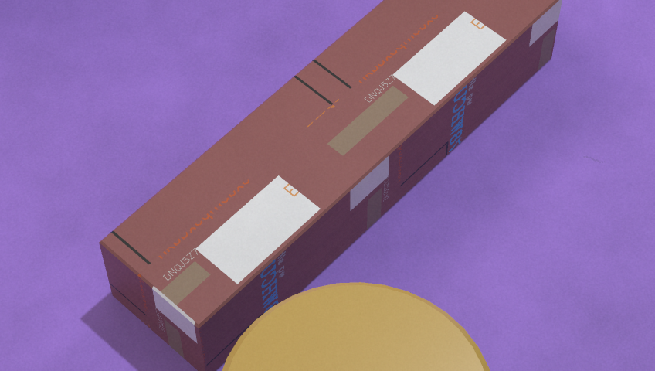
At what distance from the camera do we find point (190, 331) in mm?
520

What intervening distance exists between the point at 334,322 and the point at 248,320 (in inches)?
4.55

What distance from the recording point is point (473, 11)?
22.86 inches

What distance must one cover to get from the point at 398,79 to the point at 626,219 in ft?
0.32

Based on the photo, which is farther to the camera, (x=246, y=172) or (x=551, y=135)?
(x=551, y=135)

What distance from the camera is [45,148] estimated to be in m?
0.60

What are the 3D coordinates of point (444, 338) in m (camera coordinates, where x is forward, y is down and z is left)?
(0.425, 0.041, -0.032)

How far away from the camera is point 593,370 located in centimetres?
54.4

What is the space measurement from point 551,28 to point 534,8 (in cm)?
1.8

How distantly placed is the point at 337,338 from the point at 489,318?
0.463 ft

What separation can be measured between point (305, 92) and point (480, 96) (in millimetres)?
68

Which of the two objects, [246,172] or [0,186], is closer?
[246,172]

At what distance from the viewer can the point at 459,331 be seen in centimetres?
42.6

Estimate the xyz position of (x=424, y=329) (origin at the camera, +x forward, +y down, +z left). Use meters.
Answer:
(0.426, 0.039, -0.026)

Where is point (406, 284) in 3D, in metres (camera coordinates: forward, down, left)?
(0.563, 0.035, -0.028)

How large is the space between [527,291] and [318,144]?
92 mm

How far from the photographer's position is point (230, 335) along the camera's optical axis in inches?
21.08

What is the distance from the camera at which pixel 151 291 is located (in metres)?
0.52

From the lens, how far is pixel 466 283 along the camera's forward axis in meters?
0.56

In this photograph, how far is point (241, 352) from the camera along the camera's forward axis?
42.3 cm
